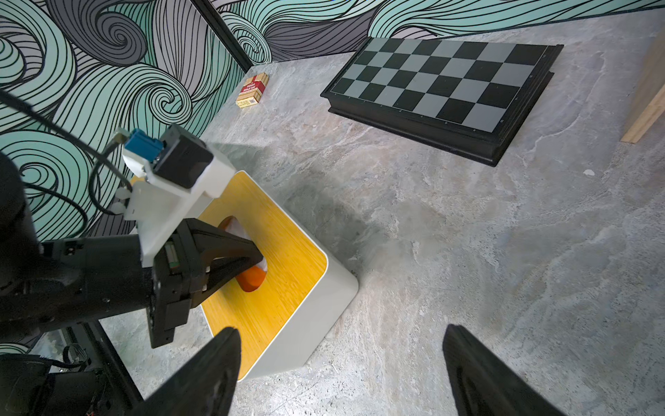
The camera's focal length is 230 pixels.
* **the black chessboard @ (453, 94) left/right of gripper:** right
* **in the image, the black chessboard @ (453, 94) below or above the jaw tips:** above
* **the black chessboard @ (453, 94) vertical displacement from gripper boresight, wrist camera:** up 2.8 inches
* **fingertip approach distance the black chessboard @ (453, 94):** 10.9 inches
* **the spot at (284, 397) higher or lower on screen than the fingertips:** lower
